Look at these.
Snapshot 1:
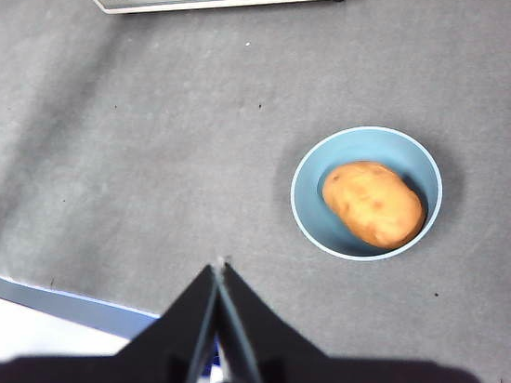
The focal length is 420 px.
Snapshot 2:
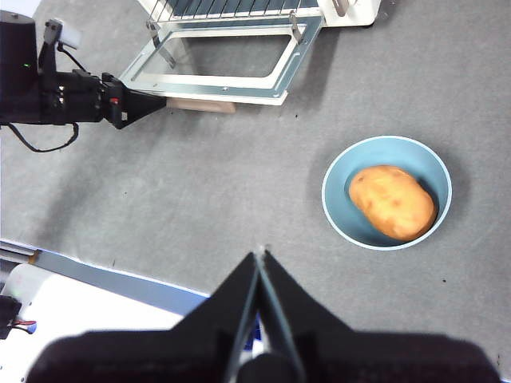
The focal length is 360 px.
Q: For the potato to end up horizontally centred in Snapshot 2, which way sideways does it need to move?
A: Left.
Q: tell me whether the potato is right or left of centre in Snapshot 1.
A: Right.
